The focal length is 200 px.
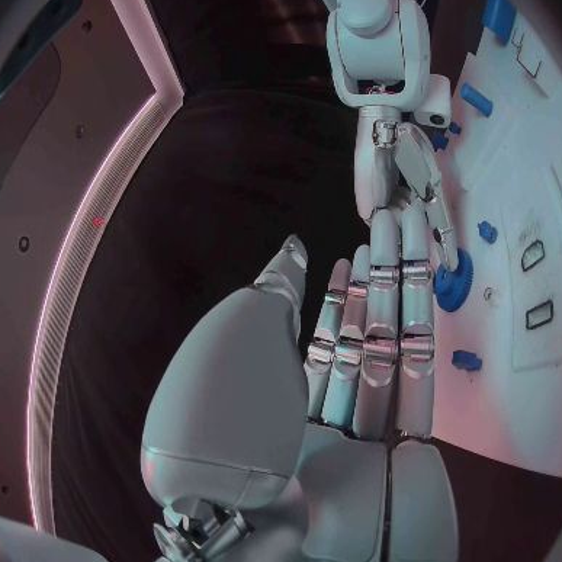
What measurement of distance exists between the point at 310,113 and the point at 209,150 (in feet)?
1.627

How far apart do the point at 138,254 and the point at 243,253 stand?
0.501m

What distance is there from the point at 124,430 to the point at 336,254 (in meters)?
0.917

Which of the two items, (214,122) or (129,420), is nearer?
(129,420)

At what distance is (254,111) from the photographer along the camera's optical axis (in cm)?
89.9

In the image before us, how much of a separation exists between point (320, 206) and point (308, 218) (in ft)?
0.191

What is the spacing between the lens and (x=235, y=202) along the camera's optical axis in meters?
0.731

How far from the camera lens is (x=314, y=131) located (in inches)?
31.50

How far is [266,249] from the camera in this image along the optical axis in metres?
0.655

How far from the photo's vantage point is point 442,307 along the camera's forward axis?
0.179m

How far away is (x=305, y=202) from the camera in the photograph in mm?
694

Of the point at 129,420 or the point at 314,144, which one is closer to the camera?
the point at 129,420

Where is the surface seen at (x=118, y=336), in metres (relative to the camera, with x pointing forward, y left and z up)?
(0.631, 0.664, -0.161)

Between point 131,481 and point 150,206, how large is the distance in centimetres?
94.5

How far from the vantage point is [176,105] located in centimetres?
110.3

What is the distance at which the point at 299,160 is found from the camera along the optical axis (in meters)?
0.757

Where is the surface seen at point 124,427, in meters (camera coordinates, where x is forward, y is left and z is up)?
(0.508, 0.588, -0.415)

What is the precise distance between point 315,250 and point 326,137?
0.461 meters

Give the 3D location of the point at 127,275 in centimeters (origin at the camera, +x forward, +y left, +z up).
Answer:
(71.7, 67.3, 3.8)

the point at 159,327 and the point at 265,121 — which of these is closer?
the point at 159,327

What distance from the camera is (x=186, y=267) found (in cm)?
67.5
